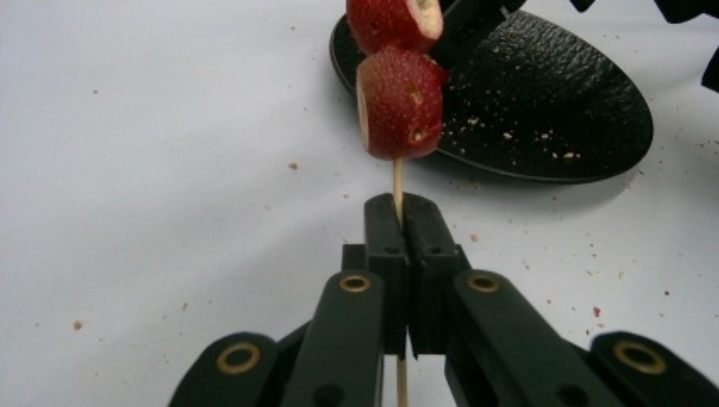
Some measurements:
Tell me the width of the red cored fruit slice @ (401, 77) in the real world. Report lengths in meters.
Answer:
0.020 metres
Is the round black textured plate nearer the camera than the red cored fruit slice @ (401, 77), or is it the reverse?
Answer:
The red cored fruit slice
